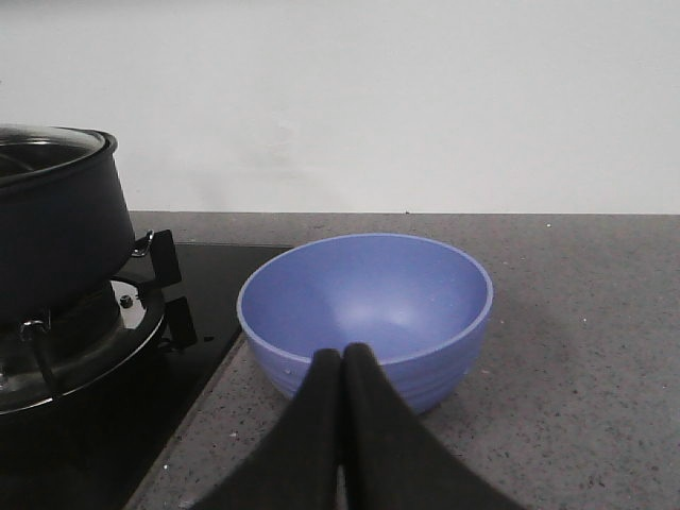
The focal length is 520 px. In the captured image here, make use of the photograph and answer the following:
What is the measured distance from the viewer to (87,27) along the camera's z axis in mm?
579

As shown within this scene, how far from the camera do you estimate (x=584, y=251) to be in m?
0.479

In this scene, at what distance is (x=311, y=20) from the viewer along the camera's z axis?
0.537 meters

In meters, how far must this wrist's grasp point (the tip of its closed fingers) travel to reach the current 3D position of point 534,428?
0.217

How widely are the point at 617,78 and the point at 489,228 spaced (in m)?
0.190

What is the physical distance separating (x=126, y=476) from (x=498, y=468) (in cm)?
19.8

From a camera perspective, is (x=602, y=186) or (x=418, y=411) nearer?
(x=418, y=411)

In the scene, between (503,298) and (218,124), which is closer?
(503,298)

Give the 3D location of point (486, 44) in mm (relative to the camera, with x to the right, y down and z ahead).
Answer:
(141, -198, 520)

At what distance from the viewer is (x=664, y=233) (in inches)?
19.50

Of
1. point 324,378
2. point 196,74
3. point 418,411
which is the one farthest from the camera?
point 196,74

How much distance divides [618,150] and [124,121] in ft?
1.817

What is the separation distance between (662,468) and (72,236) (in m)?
0.356

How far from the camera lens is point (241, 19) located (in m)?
0.548

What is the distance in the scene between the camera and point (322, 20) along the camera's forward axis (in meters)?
0.535

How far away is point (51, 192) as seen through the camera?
30.9cm

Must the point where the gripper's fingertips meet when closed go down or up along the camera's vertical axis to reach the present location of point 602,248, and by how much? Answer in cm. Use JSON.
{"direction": "up", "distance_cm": 2.8}

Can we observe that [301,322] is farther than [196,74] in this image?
No

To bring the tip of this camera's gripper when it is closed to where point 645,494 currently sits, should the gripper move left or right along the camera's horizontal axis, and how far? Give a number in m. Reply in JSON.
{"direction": "right", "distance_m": 0.144}

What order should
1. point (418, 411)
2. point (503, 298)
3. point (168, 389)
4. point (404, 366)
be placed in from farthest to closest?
point (503, 298), point (168, 389), point (418, 411), point (404, 366)

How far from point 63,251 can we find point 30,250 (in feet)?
0.061

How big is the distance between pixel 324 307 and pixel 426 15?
1.063 ft

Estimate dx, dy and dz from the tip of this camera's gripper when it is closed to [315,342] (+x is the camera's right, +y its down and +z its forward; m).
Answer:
(-0.021, 0.036, 0.239)

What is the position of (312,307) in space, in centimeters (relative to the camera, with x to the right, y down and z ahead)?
(-2.2, 4.4, 36.2)

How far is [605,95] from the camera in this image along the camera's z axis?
52.2 centimetres

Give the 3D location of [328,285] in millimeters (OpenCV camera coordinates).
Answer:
(-11, 30, 370)

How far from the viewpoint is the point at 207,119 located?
0.604m
